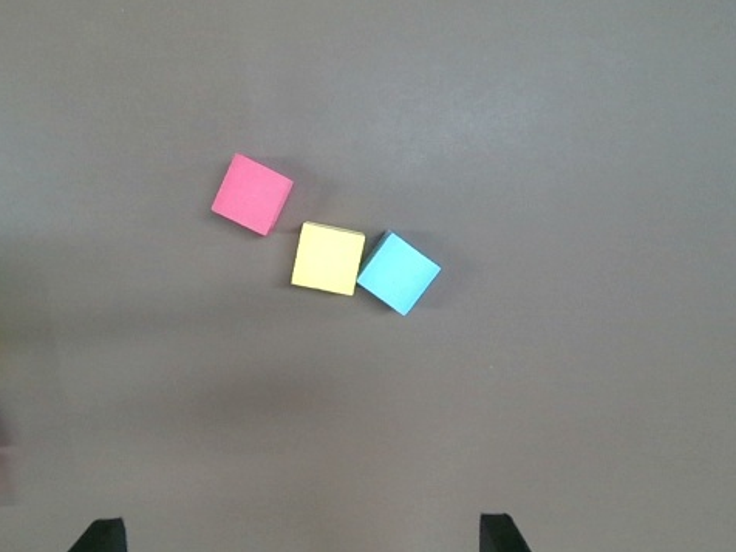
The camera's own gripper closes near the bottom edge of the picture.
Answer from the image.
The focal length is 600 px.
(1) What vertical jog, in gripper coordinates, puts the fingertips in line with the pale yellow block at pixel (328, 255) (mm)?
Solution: 62 millimetres up
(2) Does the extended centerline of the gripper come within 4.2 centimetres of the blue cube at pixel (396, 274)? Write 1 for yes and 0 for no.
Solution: 0
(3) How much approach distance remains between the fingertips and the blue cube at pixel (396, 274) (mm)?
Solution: 432 millimetres
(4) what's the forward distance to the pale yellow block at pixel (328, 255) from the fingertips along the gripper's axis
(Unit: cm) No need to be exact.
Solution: 43 centimetres
